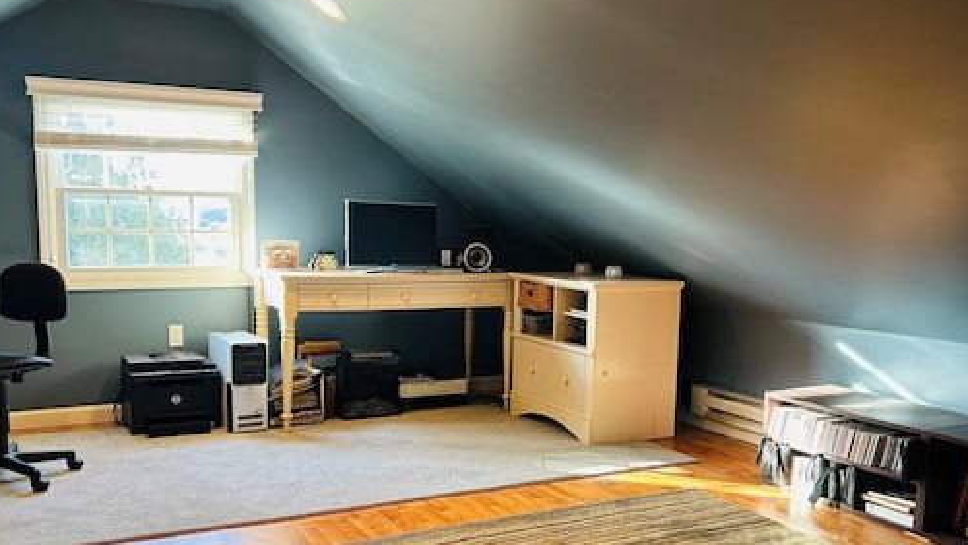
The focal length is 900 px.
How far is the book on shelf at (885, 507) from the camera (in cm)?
351.4
